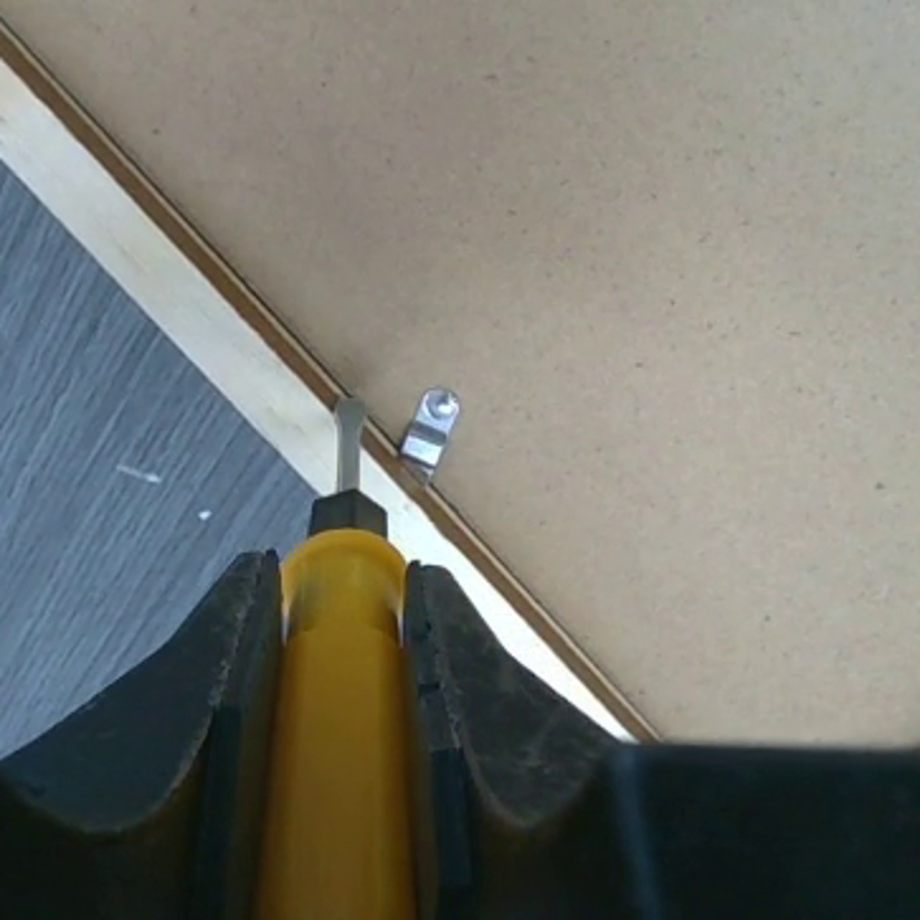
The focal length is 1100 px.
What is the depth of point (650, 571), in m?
0.227
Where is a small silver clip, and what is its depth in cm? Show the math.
Location: (427, 429)
Opposite edges: (414, 464), (450, 391)
Size in the image = sqrt((450 - 414)^2 + (464 - 391)^2) = 81 px
Real size ≈ 1.7 cm
Distance = focal length * real size / size in the image = 1100 * 1.7 / 81 = 23.1 cm
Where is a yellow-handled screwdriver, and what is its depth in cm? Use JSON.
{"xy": [338, 822], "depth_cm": 9.5}
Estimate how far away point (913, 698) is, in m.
0.226
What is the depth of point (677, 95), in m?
0.183
